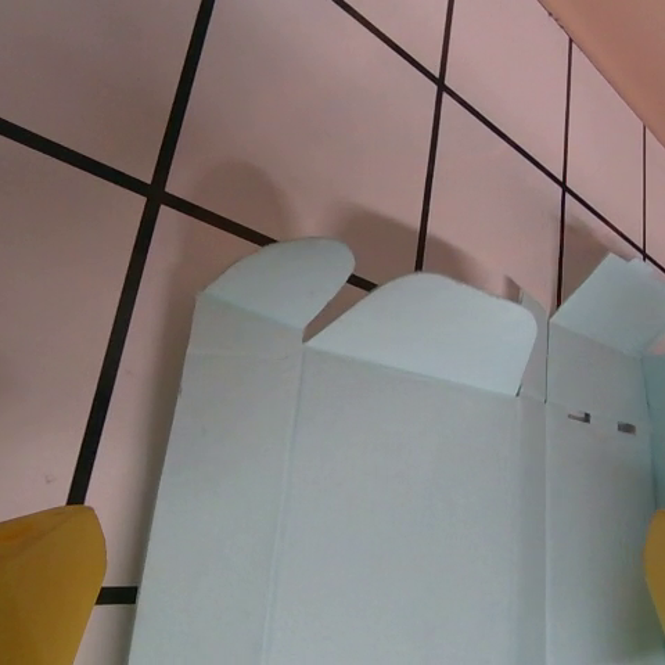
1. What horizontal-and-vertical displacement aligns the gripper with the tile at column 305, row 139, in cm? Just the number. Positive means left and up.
(+2, +5)
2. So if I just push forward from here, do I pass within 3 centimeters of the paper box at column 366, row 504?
no
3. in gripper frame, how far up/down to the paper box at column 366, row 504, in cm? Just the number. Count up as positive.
-6
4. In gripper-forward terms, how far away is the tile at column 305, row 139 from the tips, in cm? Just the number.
12
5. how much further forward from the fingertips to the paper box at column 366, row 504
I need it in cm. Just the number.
7
